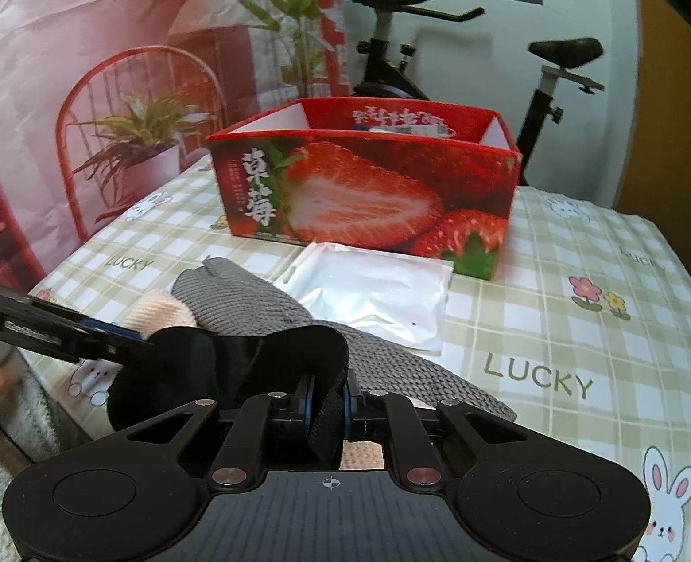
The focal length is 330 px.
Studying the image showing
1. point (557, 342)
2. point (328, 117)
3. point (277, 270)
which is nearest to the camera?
point (557, 342)

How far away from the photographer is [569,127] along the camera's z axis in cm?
94.8

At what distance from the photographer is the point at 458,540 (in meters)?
0.037

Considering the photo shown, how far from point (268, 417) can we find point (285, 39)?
97.4cm

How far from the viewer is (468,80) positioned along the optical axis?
108.0 centimetres

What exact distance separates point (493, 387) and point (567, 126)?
1.243 m

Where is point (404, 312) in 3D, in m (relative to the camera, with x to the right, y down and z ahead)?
(0.048, 0.025, 0.265)

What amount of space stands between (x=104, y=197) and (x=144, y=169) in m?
0.105

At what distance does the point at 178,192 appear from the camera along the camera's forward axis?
1.738 feet

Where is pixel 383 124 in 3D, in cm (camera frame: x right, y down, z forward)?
(5.8, -23.4, 45.4)

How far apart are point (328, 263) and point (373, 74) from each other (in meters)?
1.037

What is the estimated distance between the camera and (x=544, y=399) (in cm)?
19.5

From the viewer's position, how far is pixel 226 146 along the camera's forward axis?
1.017 feet

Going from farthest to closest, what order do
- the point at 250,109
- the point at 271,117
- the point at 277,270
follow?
the point at 250,109 > the point at 271,117 > the point at 277,270

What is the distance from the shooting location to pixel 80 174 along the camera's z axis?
462 millimetres

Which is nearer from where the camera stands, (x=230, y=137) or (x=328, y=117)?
(x=230, y=137)

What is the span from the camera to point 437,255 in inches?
12.10

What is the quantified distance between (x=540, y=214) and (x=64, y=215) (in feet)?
2.697

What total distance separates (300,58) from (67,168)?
691 millimetres

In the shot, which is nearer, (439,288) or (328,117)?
(439,288)

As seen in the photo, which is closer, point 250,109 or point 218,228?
point 218,228

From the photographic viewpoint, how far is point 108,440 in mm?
54

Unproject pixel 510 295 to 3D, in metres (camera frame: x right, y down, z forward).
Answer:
(0.156, 0.012, 0.284)
